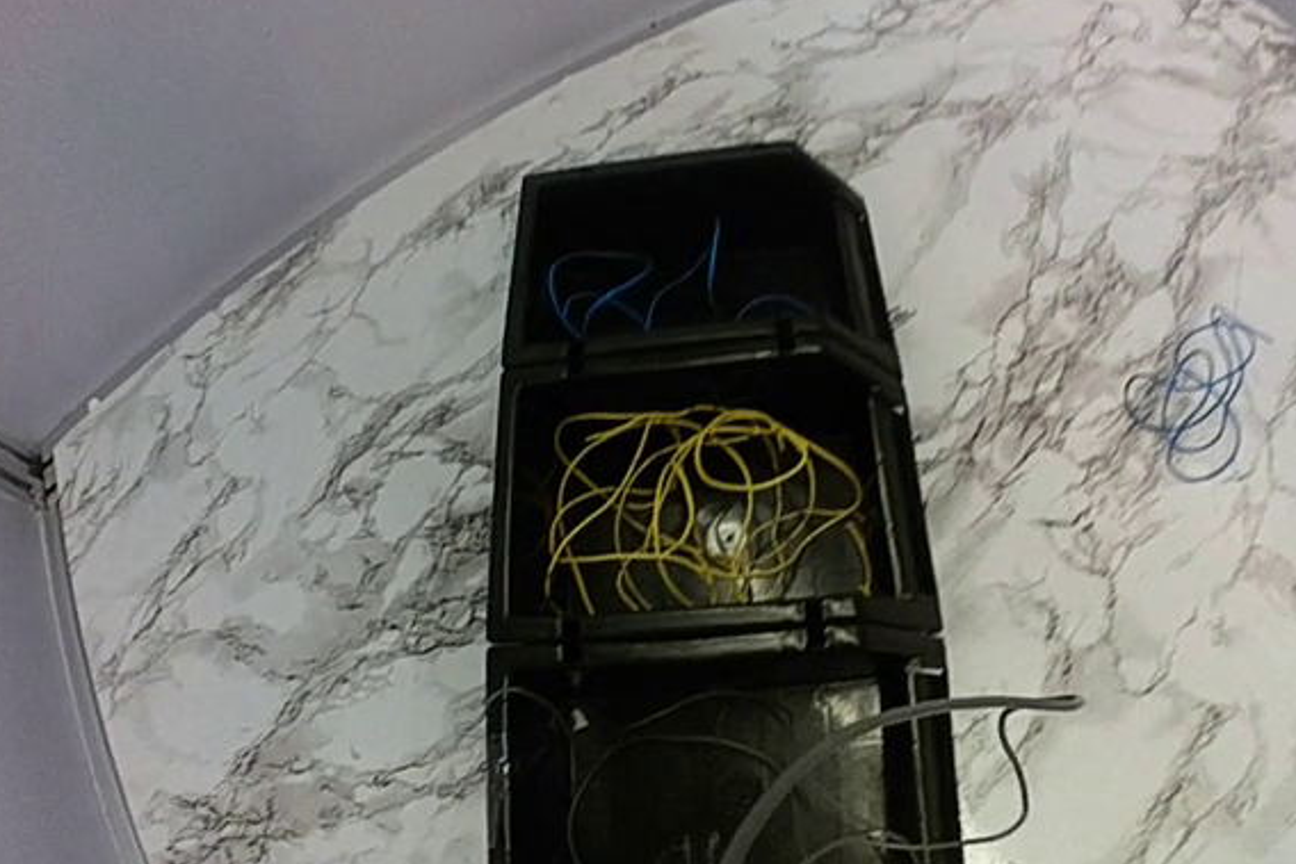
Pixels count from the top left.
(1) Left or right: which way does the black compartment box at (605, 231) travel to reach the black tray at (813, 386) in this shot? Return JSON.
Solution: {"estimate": "right"}
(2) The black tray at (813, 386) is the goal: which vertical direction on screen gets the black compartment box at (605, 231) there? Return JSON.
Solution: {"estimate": "down"}
